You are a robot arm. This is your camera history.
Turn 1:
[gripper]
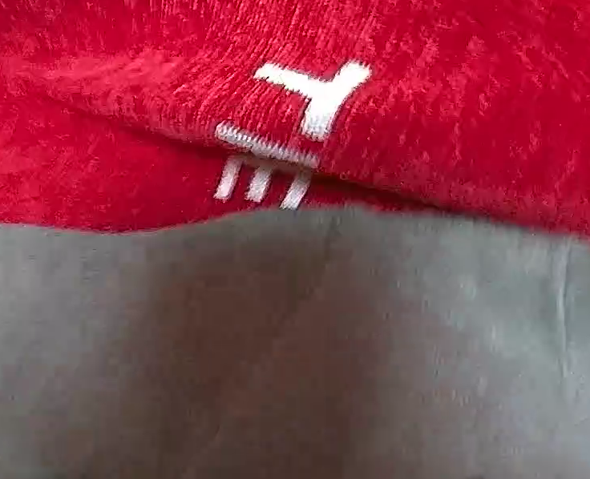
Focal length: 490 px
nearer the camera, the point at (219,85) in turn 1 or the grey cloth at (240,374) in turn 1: grey cloth at (240,374) in turn 1
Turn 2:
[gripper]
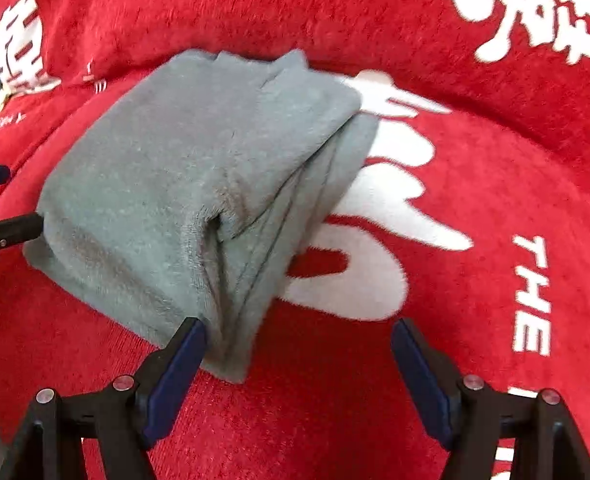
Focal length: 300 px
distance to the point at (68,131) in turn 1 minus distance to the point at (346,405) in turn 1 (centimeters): 5.1
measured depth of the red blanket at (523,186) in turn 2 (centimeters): 21.3
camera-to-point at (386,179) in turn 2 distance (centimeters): 21.4
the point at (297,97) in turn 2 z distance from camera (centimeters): 23.0
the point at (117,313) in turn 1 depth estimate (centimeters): 13.3
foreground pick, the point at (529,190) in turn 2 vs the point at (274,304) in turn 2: point at (274,304) in turn 2
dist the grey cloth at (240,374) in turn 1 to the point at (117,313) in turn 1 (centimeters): 4.0
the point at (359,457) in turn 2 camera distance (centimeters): 12.1
